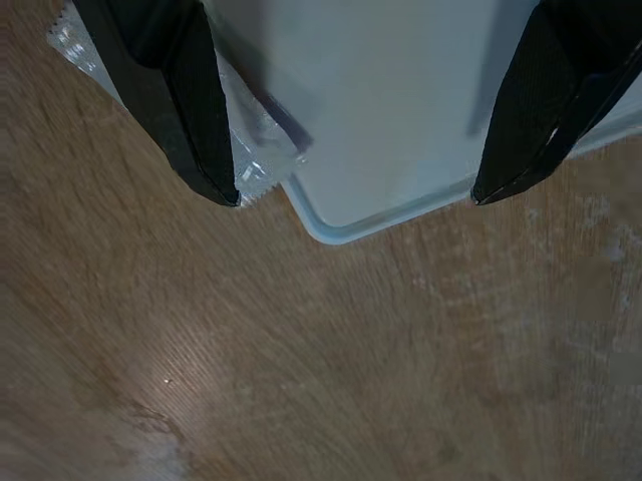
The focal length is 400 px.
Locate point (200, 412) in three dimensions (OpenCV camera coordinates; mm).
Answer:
(-76, 103, 247)

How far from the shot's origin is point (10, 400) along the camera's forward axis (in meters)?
0.250

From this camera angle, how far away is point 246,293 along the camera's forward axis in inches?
6.99

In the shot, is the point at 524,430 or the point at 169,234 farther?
the point at 524,430

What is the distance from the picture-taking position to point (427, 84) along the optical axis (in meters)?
0.116

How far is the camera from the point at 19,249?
0.536 feet

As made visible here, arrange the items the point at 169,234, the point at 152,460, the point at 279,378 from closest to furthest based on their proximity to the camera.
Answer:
1. the point at 169,234
2. the point at 279,378
3. the point at 152,460

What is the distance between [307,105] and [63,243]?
117 millimetres

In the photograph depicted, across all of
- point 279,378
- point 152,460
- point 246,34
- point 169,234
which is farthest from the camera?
point 152,460

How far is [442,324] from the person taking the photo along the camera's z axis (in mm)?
199

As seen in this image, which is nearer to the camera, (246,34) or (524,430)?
(246,34)

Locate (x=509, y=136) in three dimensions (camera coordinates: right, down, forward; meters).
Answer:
(0.042, -0.025, 0.088)

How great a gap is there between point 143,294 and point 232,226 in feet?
0.190

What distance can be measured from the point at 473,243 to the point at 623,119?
0.221 feet

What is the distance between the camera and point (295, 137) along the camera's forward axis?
0.127 metres

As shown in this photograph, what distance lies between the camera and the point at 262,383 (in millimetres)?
221

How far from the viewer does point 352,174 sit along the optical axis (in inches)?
5.28

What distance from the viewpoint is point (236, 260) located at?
6.53 inches

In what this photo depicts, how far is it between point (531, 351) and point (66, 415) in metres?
0.294

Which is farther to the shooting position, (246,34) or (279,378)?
(279,378)

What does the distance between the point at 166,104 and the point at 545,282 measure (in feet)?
0.595

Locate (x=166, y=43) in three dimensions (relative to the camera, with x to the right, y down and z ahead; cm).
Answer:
(-2.7, -3.5, 6.7)

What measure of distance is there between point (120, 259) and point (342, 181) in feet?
0.326
